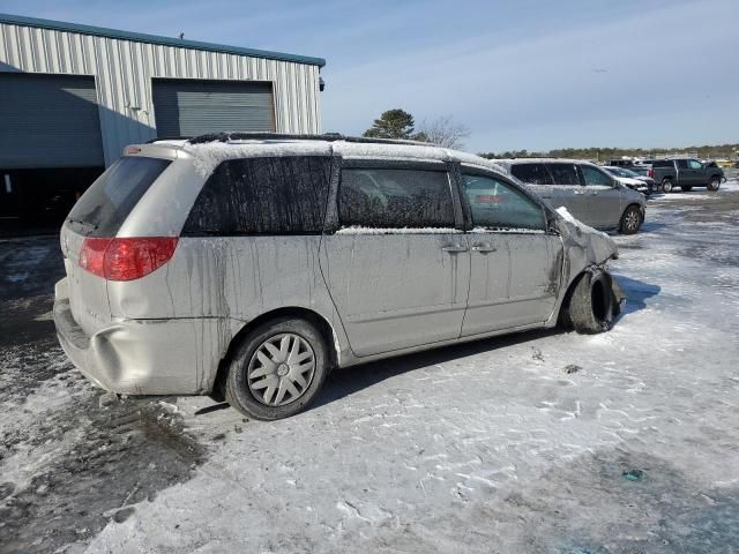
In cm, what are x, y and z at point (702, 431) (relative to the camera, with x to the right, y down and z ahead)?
(203, 94, 347)

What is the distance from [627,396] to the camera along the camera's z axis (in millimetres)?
3969

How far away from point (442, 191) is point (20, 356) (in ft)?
12.9

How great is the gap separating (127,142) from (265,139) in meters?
12.1

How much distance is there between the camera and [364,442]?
3361 mm

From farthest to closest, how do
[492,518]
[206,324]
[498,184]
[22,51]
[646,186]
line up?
[646,186] → [22,51] → [498,184] → [206,324] → [492,518]

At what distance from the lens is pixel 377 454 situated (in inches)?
127

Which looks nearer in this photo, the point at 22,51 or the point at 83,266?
the point at 83,266

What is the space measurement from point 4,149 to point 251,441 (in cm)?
1385

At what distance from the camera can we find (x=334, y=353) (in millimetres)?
3859

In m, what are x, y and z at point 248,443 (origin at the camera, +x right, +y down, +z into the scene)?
(-0.71, 0.98, 3.36)

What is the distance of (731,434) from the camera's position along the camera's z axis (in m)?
3.42

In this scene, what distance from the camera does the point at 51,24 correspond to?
509 inches

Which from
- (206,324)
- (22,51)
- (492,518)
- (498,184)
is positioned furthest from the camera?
(22,51)

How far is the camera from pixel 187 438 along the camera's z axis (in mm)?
3453

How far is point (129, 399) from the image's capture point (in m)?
3.98

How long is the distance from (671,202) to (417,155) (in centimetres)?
2302

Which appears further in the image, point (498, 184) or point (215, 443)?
point (498, 184)

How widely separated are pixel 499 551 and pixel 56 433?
2.72 metres

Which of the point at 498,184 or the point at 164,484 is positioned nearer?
the point at 164,484

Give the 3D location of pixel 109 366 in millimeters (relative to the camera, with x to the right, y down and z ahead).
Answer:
(-1455, 500, 3182)

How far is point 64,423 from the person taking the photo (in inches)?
144

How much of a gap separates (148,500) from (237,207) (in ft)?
5.42
